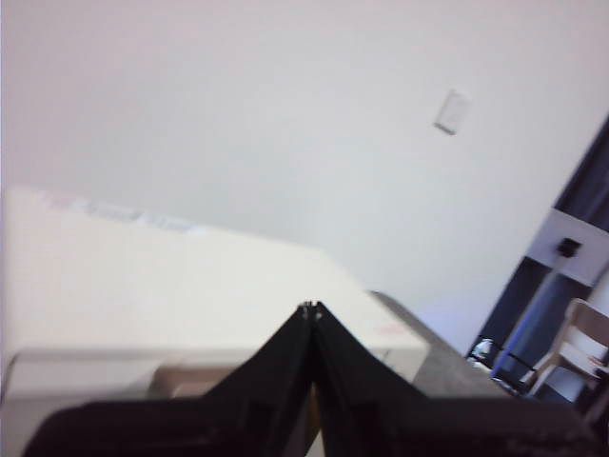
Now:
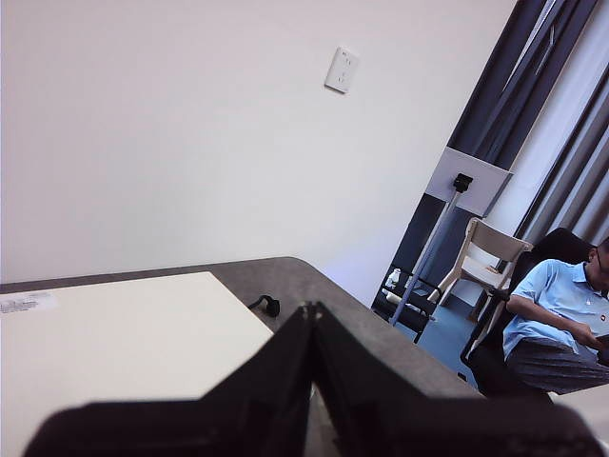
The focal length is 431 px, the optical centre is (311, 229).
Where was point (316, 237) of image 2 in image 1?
[409, 278]
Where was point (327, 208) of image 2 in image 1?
[423, 248]
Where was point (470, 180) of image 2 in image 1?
[578, 246]
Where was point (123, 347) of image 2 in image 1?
[257, 280]
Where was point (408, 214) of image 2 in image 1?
[506, 274]
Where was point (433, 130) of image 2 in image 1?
[539, 187]
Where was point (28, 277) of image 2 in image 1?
hidden
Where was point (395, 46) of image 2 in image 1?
[507, 95]
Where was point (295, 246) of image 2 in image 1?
[387, 282]
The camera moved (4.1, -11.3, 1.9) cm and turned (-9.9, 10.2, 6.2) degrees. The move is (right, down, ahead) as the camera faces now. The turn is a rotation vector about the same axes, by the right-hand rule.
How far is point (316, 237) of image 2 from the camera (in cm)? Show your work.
Match in image 1: (409, 278)
Lens distortion: small
Without the rotation = (409, 278) rotated by (9.9, -10.2, -6.2) degrees = (331, 196)
Parallax in y = 196 − 237 = -41 px
Pixels from centre = 196 − 229 = -33 px
Depth = (focal length × move down − pixels from centre × move ahead) ÷ parallax = (431 × (-11.3) − (-33) × 1.9) ÷ (-41) = (-4870.3 − (-62.7)) ÷ (-41) = -4807.6 ÷ (-41) = 117.3 cm
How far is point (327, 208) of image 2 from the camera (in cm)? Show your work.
Match in image 1: (423, 248)
Lens distortion: small
Without the rotation = (423, 248) rotated by (9.9, -10.2, -6.2) degrees = (342, 166)
Parallax in y = 166 − 208 = -42 px
Pixels from centre = 166 − 229 = -63 px
Depth = (focal length × move down − pixels from centre × move ahead) ÷ parallax = (431 × (-11.3) − (-63) × 1.9) ÷ (-42) = (-4870.3 − (-119.7)) ÷ (-42) = -4750.6 ÷ (-42) = 113.1 cm
